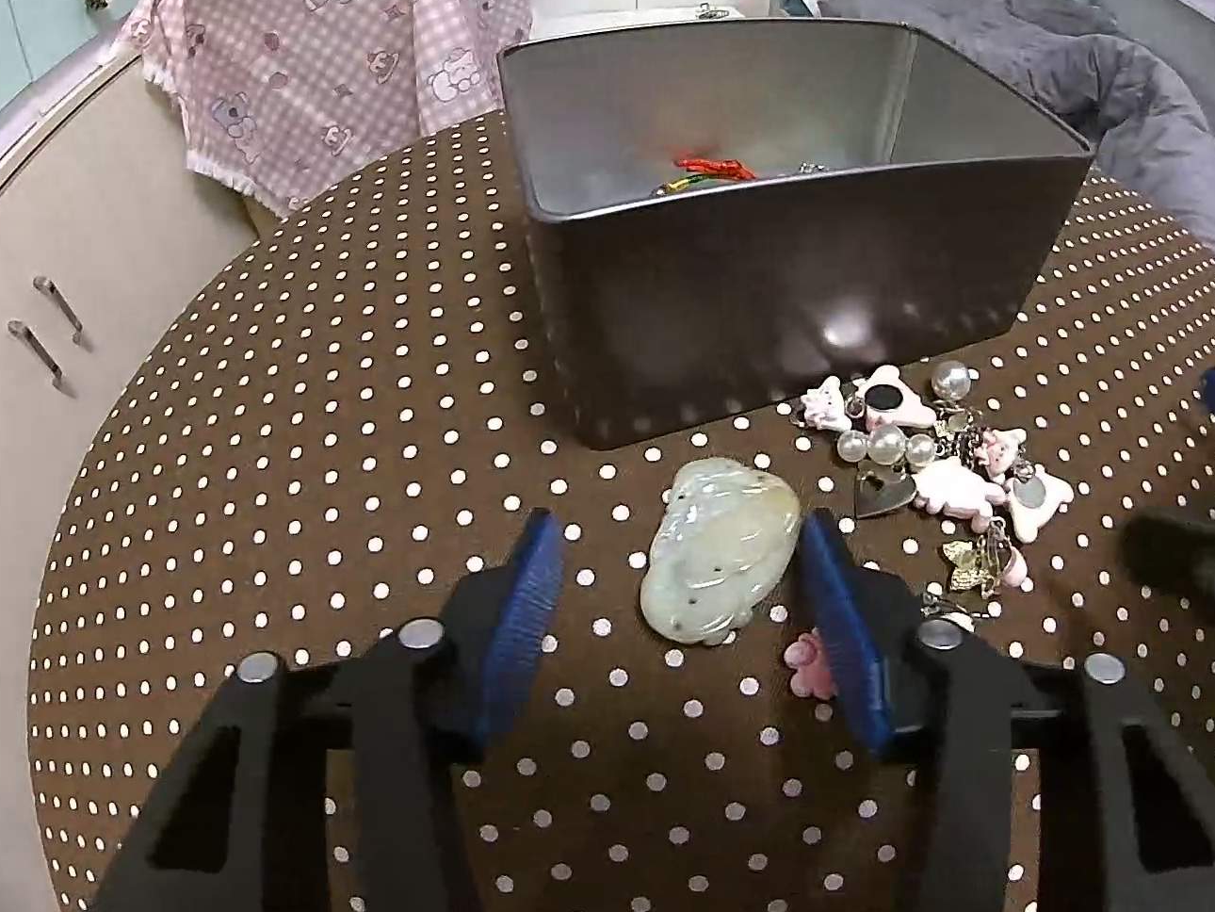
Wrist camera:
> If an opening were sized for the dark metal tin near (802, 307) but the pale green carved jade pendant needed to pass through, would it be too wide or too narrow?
too wide
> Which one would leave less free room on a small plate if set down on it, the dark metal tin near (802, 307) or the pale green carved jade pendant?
the dark metal tin
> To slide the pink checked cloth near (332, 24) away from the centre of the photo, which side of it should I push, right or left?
right
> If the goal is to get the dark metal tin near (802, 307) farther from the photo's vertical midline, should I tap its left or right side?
left
